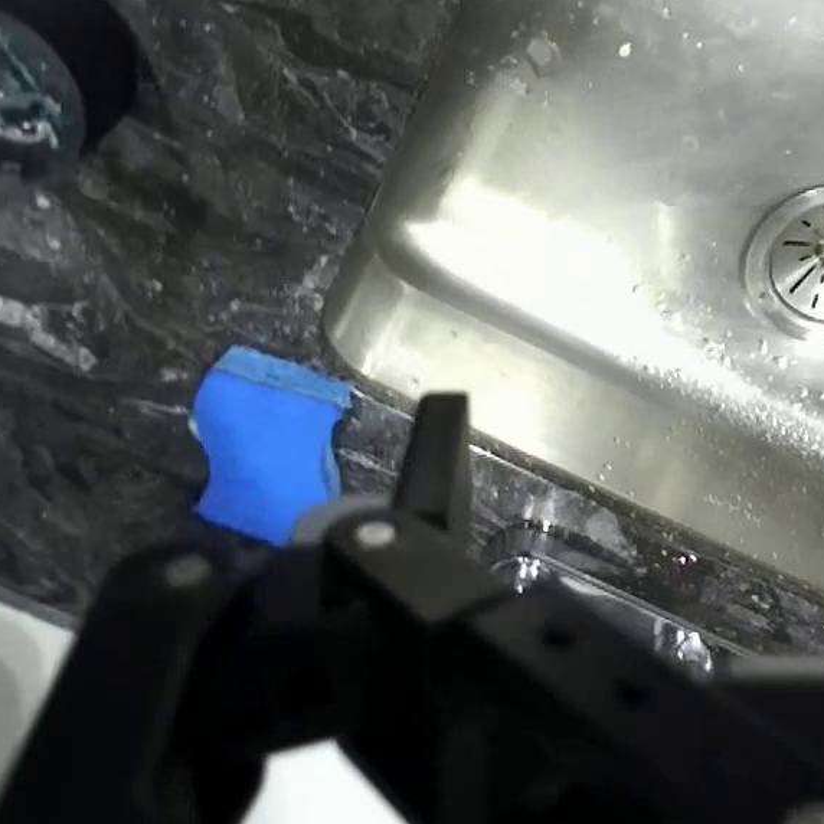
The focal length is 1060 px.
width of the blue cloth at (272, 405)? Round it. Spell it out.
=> Three inches
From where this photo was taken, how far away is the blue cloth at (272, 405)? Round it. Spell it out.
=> Twenty-one inches
